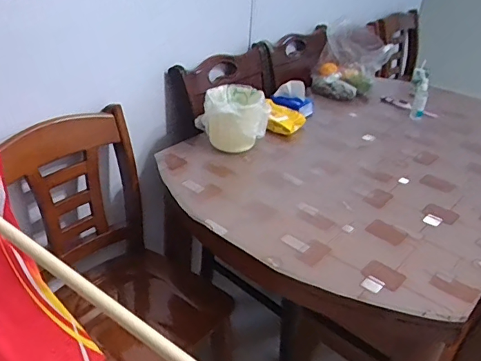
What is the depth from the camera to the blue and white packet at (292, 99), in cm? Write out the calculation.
Edge pixels: (274, 93), (313, 112)
Actual size parallel to the image plane ≈ 14.5 cm
Size in the image = √((313 − 274)² + (112 − 93)²) = 43 px
Focal length ≈ 460 px
Distance = focal length × actual size ÷ size in the image = 460 × 14.5 ÷ 43 = 155.1 cm
